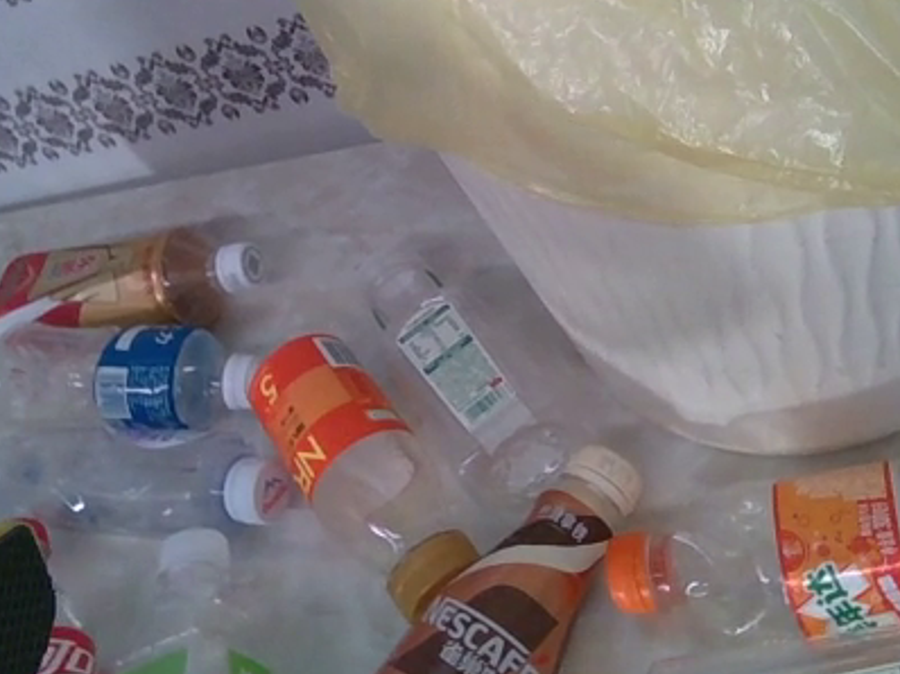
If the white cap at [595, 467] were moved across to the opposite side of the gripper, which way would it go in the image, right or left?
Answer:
left
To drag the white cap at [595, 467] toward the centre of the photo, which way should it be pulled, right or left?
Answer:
left
